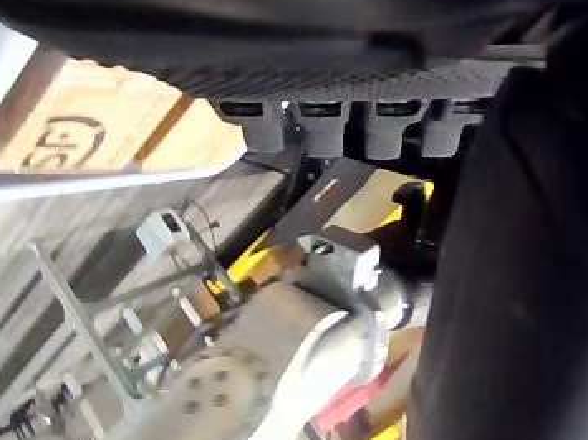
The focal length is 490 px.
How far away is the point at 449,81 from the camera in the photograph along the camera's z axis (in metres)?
0.083

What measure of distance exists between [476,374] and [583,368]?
0.047 ft

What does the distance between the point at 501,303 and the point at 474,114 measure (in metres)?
0.069

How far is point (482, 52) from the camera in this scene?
6.2 cm

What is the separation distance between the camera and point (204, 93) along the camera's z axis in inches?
3.50

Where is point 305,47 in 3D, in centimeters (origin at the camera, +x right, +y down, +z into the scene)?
(0.1, -2.0, 5.5)

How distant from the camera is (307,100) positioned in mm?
94

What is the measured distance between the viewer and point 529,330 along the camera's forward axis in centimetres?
5.0

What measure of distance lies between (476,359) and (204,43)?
0.160 ft

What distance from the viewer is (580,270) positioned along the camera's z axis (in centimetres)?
4.4

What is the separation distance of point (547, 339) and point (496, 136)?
22 millimetres

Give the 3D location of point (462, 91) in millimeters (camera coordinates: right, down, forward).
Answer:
(31, -23, 86)

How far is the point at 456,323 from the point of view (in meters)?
0.062

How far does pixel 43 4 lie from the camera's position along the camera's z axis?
5.4 centimetres

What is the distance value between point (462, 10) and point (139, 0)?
0.108 ft

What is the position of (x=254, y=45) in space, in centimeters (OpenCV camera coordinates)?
(-0.4, -2.0, 5.6)

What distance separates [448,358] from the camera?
64mm
